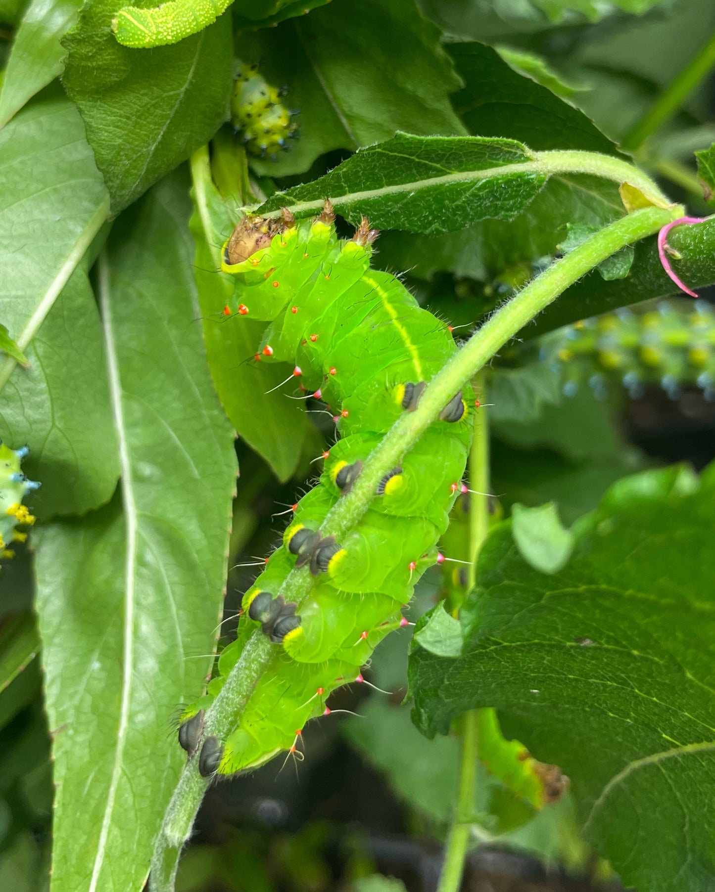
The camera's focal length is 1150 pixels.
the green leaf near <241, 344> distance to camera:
0.15 m
